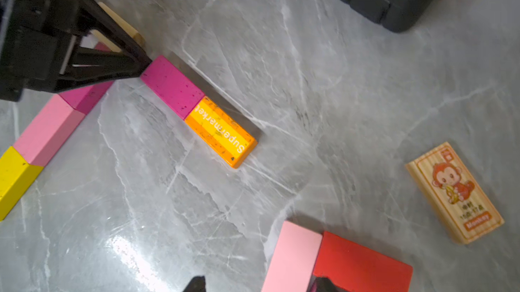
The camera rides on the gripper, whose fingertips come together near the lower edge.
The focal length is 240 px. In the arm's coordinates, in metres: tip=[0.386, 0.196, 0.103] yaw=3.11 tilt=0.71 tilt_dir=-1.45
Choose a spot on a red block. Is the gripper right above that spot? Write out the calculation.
Red block: at (364, 269)
Where the gripper would land: (275, 258)
Error right in the image ≈ 0.060 m
Error up in the image ≈ -0.005 m
Image right, in the arm's axes = (cos(yaw), sin(yaw)) = (cos(3.11), sin(3.11)) = (-1.000, 0.032)
Image up, in the arm's axes = (-sin(yaw), cos(yaw)) = (-0.032, -1.000)
Move = error right × image right + error up × image up = 0.060 × (-1.000, 0.032) + (-0.005) × (-0.032, -1.000) = (-0.060, 0.007) m
New position = tip + move = (0.386, 0.196) + (-0.060, 0.007) = (0.326, 0.203) m
Distance to move = √((-0.060)² + 0.007²) = 0.060 m
Lined up (within 0.02 m)? 0.060 ≥ 0.02, so no
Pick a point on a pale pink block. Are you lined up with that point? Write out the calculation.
Pale pink block: at (287, 266)
Where the gripper would land: (275, 258)
Error right in the image ≈ 0.008 m
Error up in the image ≈ -0.005 m
Image right, in the arm's axes = (cos(yaw), sin(yaw)) = (cos(3.11), sin(3.11)) = (-1.000, 0.032)
Image up, in the arm's axes = (-sin(yaw), cos(yaw)) = (-0.032, -1.000)
Move = error right × image right + error up × image up = 0.008 × (-1.000, 0.032) + (-0.005) × (-0.032, -1.000) = (-0.008, 0.005) m
New position = tip + move = (0.386, 0.196) + (-0.008, 0.005) = (0.378, 0.201) m
Distance to move = √((-0.008)² + 0.005²) = 0.009 m
Lined up (within 0.02 m)? 0.009 < 0.02, so yes
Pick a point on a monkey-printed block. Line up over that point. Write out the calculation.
Monkey-printed block: at (456, 193)
Where the gripper would land: (275, 258)
Error right in the image ≈ 0.124 m
Error up in the image ≈ 0.043 m
Image right, in the arm's axes = (cos(yaw), sin(yaw)) = (cos(3.11), sin(3.11)) = (-1.000, 0.032)
Image up, in the arm's axes = (-sin(yaw), cos(yaw)) = (-0.032, -1.000)
Move = error right × image right + error up × image up = 0.124 × (-1.000, 0.032) + 0.043 × (-0.032, -1.000) = (-0.125, -0.039) m
New position = tip + move = (0.386, 0.196) + (-0.125, -0.039) = (0.261, 0.157) m
Distance to move = √((-0.125)² + (-0.039)²) = 0.131 m
Lined up to begin with (within 0.02 m)? 0.131 ≥ 0.02, so no
